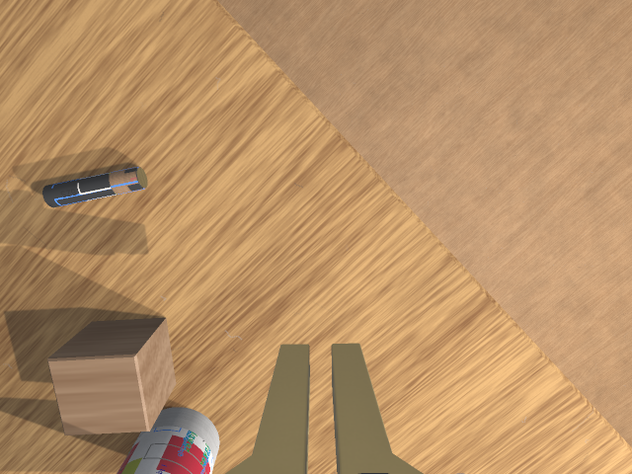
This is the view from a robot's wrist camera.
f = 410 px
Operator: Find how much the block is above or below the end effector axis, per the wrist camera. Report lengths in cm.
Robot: Down by 3.5 centimetres.
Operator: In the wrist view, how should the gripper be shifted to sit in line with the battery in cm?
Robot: Left by 10.0 centimetres, then up by 4.2 centimetres.
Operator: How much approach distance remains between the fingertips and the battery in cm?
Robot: Approx. 7.5 centimetres.
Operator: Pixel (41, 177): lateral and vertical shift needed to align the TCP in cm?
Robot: Left by 12.9 centimetres, then up by 4.5 centimetres.
